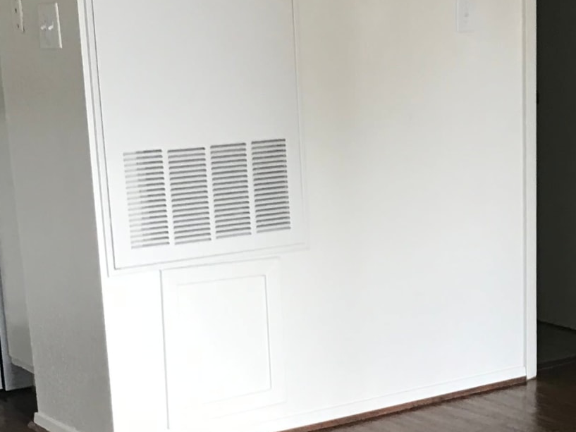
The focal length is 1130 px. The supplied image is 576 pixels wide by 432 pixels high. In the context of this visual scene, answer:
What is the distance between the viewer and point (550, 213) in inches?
171

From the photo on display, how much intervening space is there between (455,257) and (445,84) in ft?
1.76

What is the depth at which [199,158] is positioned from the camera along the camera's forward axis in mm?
3022

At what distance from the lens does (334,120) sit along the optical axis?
320cm

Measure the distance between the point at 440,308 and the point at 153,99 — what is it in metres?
1.12

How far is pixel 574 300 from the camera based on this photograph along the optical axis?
4.28m

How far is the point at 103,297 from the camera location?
9.83 ft

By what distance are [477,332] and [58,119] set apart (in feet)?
4.70

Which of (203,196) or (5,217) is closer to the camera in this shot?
(203,196)

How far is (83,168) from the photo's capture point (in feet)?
9.72

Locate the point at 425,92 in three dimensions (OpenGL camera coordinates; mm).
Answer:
(405, 366, -3318)

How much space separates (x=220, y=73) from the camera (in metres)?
3.01

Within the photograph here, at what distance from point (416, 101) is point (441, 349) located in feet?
2.58

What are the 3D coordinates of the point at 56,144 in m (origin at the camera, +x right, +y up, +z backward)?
(-0.60, 0.19, -3.09)

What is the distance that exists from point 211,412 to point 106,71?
38.5 inches

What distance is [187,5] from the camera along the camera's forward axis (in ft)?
9.66

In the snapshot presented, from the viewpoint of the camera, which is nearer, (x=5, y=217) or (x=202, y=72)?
(x=202, y=72)

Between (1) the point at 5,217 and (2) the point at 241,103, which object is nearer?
(2) the point at 241,103

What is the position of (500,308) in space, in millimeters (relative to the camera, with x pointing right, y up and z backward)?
(681, -298, -3570)

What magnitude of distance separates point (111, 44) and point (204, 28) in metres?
0.24

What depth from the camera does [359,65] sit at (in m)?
3.20
